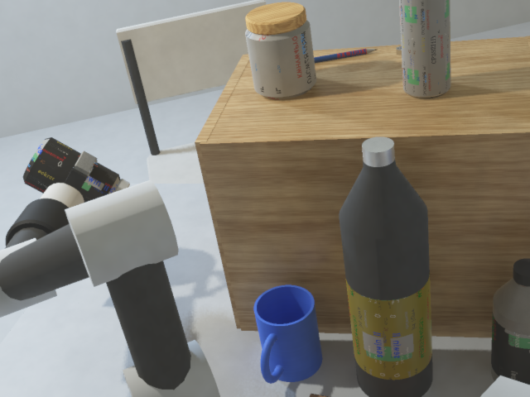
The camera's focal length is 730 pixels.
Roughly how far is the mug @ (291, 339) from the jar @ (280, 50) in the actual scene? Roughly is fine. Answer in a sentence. The distance of the mug @ (291, 339) from the jar @ (280, 50) is about 330 millimetres.
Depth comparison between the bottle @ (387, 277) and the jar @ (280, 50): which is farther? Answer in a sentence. Out of the bottle @ (387, 277) and the jar @ (280, 50), the one further from the camera is the jar.
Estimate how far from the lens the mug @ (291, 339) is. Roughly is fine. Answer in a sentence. The camera depth at the mug @ (291, 339) is 829 millimetres.
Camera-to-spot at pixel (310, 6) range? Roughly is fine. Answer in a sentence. The z-distance from the camera to the spot at pixel (310, 6) is 3527 millimetres.
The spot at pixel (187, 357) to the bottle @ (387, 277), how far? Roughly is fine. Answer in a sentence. The distance separating the spot at pixel (187, 357) and the bottle @ (387, 277) is roughly 213 millimetres.
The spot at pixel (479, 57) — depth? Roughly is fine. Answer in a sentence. The spot at pixel (479, 57) appears at a camera distance of 886 millimetres.
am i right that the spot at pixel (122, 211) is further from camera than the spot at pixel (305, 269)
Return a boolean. False
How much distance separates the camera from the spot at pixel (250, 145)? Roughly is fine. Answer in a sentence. Along the camera's viewing axis, the spot at pixel (250, 145) is 791 millimetres out.
